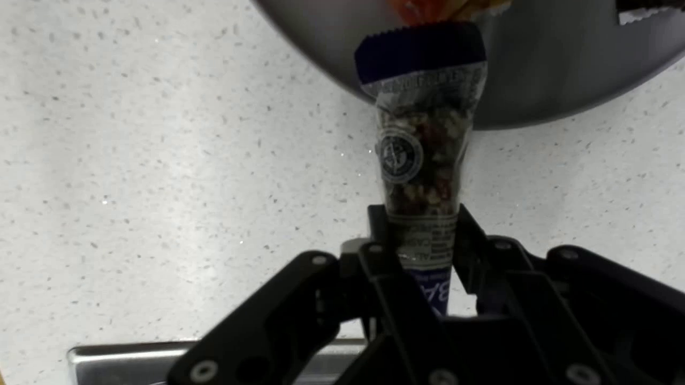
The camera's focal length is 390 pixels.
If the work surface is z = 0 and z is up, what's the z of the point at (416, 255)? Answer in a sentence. It's 0.075 m up.
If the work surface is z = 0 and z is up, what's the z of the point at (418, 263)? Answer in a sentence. It's 0.076 m up.
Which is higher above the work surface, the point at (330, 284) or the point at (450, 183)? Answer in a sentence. It's the point at (330, 284).
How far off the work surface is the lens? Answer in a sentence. It's 0.191 m up.
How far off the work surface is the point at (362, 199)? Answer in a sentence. It's 0.000 m up.
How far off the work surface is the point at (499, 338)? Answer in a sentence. It's 0.132 m up.
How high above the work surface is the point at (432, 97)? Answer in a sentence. Its height is 0.067 m.
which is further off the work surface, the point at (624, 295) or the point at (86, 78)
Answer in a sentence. The point at (624, 295) is higher.
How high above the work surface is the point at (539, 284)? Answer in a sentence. It's 0.121 m up.
